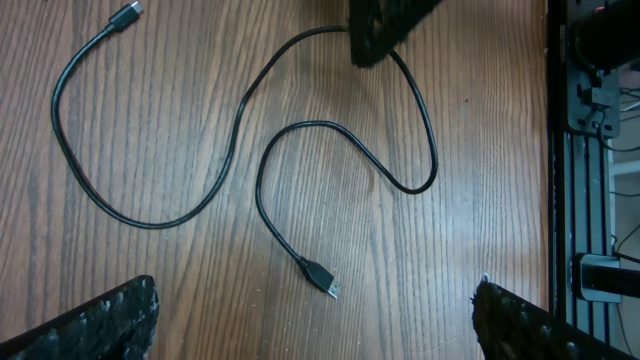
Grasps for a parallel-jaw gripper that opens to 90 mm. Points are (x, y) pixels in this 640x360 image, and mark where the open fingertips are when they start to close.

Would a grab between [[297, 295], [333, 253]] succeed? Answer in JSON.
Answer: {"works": true}

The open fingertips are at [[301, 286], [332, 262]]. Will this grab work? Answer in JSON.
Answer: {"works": true}

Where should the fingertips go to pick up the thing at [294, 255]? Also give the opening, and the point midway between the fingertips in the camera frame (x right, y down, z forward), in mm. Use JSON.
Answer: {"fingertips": [[297, 287], [321, 253]], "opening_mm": 36, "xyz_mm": [-10, 79, 286]}

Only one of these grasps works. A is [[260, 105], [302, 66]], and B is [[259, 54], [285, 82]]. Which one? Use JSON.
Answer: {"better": "B", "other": "slips"}

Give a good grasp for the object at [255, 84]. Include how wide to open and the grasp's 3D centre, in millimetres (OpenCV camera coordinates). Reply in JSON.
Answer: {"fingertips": [[255, 64], [276, 86]], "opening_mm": 27, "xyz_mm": [-50, -95, 295]}

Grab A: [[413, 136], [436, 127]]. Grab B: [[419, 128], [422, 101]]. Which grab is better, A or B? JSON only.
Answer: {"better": "A", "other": "too_narrow"}

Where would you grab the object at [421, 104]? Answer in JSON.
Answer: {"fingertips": [[407, 110], [430, 104]]}

